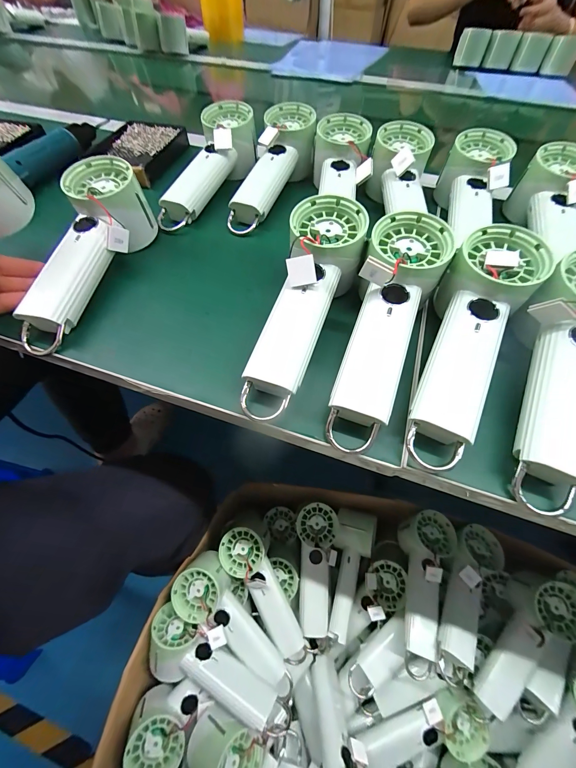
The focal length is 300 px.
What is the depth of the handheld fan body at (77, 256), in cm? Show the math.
Edge pixels: (135, 175), (12, 314)
Real span ≈ 17.3 cm
Apparent span = √((135 - 12)² + (314 - 175)²) = 186 px
Depth = focal length · real span / apparent span = 300 · 17.3 / 186 = 27.9 cm
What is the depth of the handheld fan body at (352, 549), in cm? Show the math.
Edge pixels: (359, 511), (338, 653)
Real span ≈ 21.8 cm
Apparent span = √((359 - 338)² + (653 - 511)²) = 144 px
Depth = focal length · real span / apparent span = 300 · 21.8 / 144 = 45.4 cm
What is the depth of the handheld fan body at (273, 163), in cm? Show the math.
Edge pixels: (298, 102), (243, 236)
Real span ≈ 17.7 cm
Apparent span = √((298 - 243)² + (236 - 102)²) = 145 px
Depth = focal length · real span / apparent span = 300 · 17.7 / 145 = 36.6 cm
